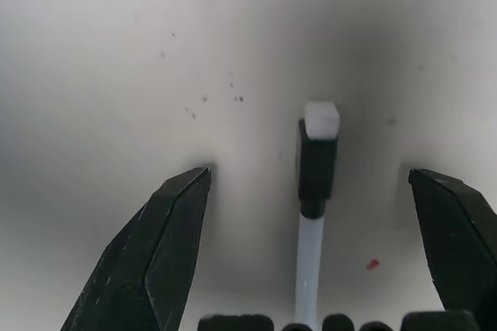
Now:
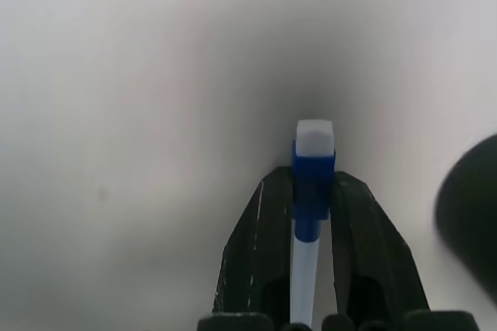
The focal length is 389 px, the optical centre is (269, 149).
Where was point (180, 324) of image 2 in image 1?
[362, 246]
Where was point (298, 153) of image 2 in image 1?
moved
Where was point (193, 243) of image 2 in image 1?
[405, 157]
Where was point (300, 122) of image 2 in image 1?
moved
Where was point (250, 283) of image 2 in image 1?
on the gripper
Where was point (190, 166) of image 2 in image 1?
[433, 64]
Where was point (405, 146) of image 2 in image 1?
out of view
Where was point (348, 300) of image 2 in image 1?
on the gripper
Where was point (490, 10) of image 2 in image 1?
out of view
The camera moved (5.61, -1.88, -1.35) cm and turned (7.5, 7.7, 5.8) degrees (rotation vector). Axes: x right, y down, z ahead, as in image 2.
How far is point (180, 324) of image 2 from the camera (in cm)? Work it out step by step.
Match in image 1: (362, 246)
Lens distortion: small
With the camera's turn undone = (362, 246) rotated by (-7.5, -7.7, -5.8) degrees = (323, 291)
Parallax in x = 323 - 180 = 143 px
Pixels from centre = 323 - 269 = 54 px
Depth = (focal length · move right - pixels from centre · move ahead) / parallax = (389 · 5.61 - 54 · (-1.35)) / 143 = (2182.29 - (-72.9)) / 143 = 2255.19 / 143 = 15.8 cm
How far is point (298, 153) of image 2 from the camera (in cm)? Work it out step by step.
Match in image 1: it moved, so can't triangulate
Depth by eye ≈ 11.6 cm
